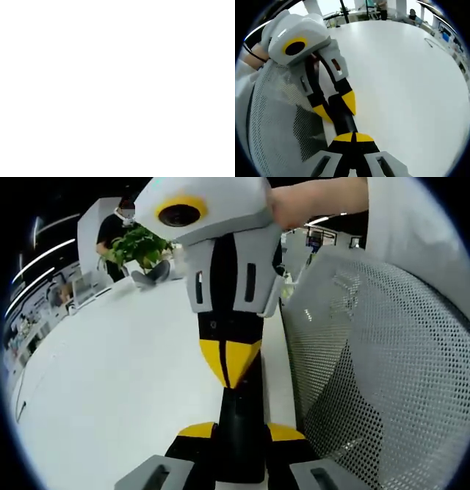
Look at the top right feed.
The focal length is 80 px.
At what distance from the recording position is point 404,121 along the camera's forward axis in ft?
0.407

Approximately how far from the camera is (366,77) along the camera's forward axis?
0.590 ft

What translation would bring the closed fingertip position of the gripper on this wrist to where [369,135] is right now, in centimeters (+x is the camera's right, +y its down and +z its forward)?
(1.9, 1.9, 0.1)

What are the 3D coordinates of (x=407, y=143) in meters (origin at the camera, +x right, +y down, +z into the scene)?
(0.108, 0.097, 0.104)

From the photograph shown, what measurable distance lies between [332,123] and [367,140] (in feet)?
0.264

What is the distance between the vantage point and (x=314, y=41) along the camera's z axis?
62 mm

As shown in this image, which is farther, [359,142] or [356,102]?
[356,102]

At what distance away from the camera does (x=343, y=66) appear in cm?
10.5

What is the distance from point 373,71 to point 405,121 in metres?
0.137

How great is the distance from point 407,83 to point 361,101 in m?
0.123

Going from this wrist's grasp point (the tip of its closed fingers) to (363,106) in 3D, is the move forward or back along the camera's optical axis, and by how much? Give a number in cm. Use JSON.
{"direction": "forward", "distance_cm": 2.5}

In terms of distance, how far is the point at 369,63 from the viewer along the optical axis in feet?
0.648

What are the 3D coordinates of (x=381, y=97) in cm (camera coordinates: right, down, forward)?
(6.0, 0.6, 15.3)

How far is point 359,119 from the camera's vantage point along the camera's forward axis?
0.144 meters

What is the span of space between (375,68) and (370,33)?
0.261 meters

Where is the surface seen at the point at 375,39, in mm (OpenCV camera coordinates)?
(94, -227, 251)

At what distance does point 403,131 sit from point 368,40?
325mm

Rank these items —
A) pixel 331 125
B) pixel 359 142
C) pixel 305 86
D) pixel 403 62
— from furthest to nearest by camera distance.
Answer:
pixel 403 62 → pixel 331 125 → pixel 305 86 → pixel 359 142

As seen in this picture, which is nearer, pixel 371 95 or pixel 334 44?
pixel 334 44

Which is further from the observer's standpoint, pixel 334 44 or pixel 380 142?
pixel 380 142

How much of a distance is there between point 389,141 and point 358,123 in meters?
0.072

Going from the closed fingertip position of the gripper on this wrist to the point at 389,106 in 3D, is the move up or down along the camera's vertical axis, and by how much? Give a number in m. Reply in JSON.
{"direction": "up", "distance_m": 0.031}

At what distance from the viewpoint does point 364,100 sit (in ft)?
0.517

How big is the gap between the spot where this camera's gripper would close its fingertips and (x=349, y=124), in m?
0.017

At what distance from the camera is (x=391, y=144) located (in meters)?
0.112

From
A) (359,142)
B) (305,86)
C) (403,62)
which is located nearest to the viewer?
(359,142)

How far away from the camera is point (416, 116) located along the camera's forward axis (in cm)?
12.0
